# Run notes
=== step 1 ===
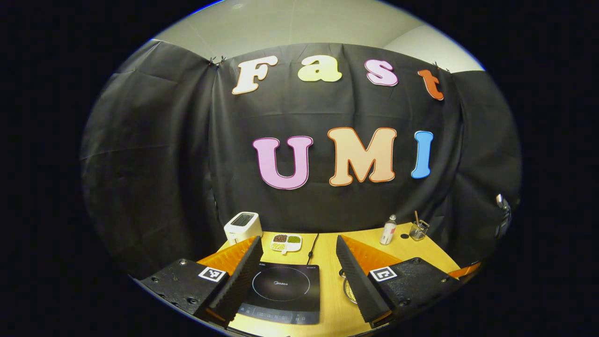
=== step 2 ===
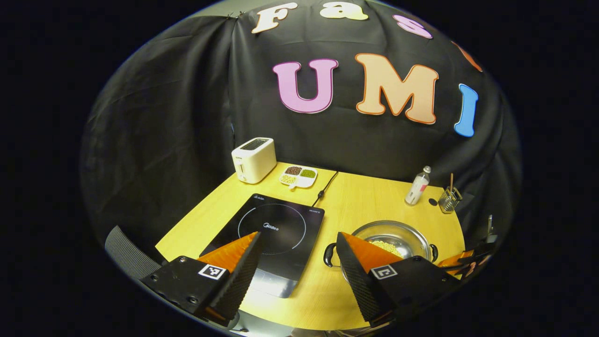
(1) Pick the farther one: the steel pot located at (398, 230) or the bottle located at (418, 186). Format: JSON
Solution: {"estimate": "bottle"}
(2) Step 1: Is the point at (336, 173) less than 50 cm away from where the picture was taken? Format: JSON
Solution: {"estimate": false}
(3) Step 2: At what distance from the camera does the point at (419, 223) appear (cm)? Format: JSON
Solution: {"estimate_cm": 38.5}
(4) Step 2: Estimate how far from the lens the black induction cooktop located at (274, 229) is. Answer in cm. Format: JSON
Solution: {"estimate_cm": 38.8}
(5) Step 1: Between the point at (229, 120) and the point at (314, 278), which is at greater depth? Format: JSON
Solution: {"estimate": "point at (229, 120)"}
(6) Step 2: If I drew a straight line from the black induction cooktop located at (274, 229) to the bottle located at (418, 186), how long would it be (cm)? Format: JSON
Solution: {"estimate_cm": 52.7}
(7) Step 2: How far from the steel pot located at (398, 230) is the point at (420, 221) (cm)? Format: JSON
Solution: {"estimate_cm": 17.6}
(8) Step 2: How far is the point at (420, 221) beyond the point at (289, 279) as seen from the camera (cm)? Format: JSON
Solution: {"estimate_cm": 13.9}
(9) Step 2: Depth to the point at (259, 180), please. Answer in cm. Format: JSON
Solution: {"estimate_cm": 66.1}
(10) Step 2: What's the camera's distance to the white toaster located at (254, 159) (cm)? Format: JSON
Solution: {"estimate_cm": 59.8}
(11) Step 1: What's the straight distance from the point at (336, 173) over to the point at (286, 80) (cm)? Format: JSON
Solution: {"estimate_cm": 59.4}
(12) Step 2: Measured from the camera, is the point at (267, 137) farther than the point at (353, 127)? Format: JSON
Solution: {"estimate": true}
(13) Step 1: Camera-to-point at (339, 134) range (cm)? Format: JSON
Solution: {"estimate_cm": 64.0}
